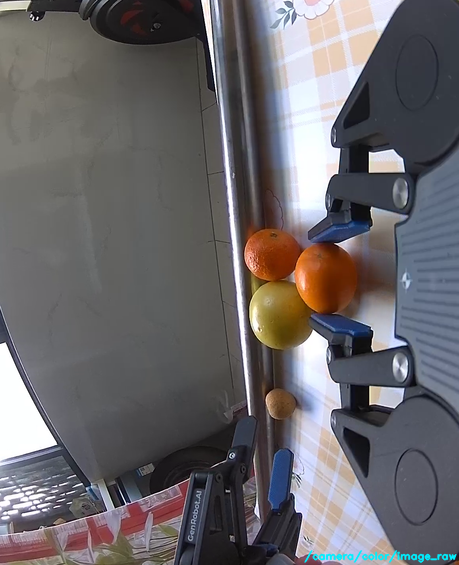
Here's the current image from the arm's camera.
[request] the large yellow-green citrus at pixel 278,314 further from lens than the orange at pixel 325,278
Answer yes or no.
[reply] yes
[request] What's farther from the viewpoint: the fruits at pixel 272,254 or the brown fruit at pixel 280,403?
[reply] brown fruit
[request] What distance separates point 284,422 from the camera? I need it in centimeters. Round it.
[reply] 28
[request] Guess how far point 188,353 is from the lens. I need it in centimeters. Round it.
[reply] 138
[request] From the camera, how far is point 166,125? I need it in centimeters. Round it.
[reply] 108
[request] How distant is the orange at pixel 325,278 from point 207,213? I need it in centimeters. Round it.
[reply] 120
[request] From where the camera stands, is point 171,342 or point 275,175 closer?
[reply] point 275,175
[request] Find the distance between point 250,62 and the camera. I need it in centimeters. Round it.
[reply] 18
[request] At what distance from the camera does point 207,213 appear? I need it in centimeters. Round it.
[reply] 128
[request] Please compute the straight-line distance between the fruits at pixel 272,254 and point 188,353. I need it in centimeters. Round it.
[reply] 127
